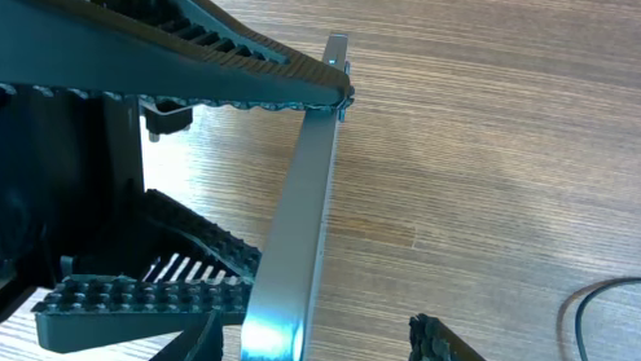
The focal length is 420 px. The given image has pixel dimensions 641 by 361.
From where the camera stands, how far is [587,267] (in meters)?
0.331

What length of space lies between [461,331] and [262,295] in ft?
1.056

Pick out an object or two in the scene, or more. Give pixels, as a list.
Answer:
- charger cable (579, 325)

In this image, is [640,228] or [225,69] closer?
[225,69]

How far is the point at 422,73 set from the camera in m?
0.353

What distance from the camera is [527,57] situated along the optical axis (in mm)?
348

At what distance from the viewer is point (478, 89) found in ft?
1.145

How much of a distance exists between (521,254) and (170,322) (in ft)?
0.962

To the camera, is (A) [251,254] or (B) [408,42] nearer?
(A) [251,254]

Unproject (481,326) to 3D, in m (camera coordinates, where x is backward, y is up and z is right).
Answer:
(-0.333, -0.117, 0.128)

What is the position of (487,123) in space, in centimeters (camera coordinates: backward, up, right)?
(-34.6, 4.7, 13.8)

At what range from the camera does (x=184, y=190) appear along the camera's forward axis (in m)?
0.359

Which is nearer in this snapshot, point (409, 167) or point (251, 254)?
point (251, 254)

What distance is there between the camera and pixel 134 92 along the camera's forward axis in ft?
0.301

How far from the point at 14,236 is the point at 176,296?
0.047 m

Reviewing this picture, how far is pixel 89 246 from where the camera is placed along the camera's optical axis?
149mm

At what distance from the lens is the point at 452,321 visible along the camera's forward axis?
33.5 centimetres

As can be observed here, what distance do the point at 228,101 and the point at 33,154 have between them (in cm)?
6.0
